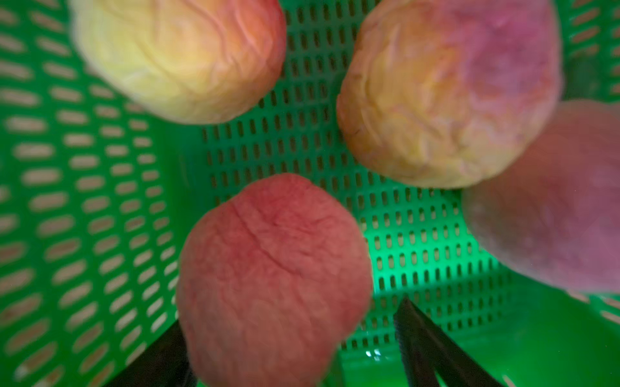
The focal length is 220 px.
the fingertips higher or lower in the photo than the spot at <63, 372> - higher
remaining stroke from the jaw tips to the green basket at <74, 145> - 0.8 centimetres
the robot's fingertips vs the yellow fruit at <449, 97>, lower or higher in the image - lower
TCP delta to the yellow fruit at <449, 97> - right by 4.0 centimetres, up by 8.2 centimetres, forward by 0.2 centimetres
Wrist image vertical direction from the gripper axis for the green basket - up
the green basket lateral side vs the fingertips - left
